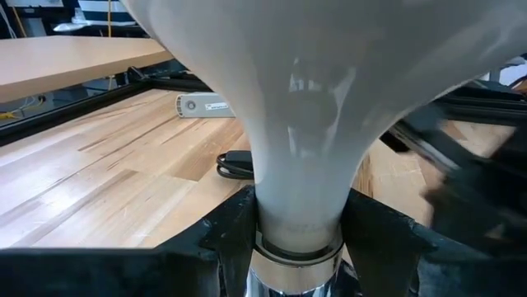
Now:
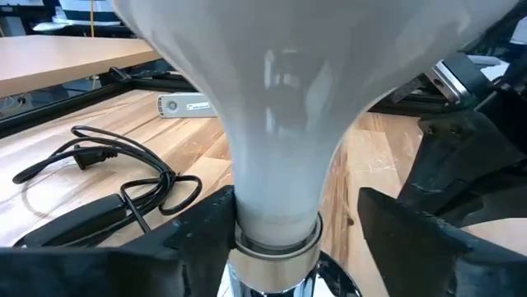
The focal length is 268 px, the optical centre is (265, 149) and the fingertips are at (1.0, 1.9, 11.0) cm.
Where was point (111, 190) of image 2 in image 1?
[135, 190]
